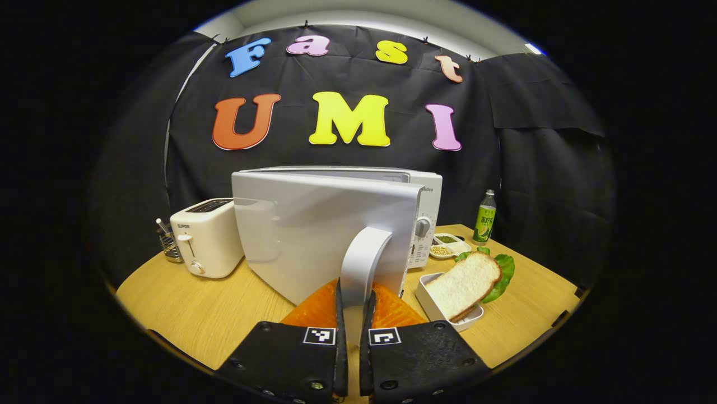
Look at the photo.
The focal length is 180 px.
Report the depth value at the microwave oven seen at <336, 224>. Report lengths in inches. 5.4 in.
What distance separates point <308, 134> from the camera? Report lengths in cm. 64.3 cm.
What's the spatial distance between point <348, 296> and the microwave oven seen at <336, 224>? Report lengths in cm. 6.3 cm.
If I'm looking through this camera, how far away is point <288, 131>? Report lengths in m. 0.620 m.
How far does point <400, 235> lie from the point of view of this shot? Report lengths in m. 0.118 m.
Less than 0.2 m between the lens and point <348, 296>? Yes.
